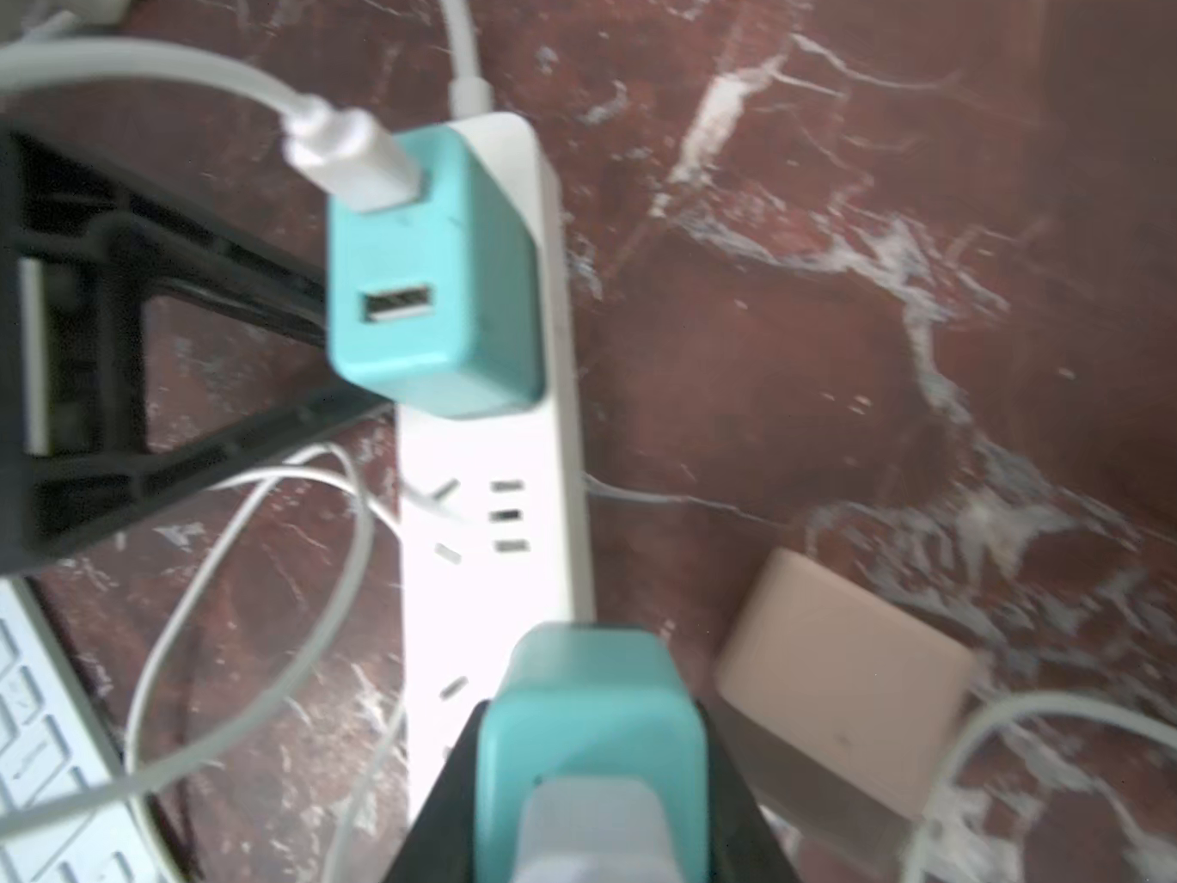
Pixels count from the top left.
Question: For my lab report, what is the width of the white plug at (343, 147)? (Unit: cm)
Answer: 1.3 cm

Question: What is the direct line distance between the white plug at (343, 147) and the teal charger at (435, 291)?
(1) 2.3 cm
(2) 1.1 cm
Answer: 1

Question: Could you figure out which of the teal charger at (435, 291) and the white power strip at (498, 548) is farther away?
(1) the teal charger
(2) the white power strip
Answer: 2

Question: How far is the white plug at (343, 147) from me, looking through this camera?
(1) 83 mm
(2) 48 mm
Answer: 1

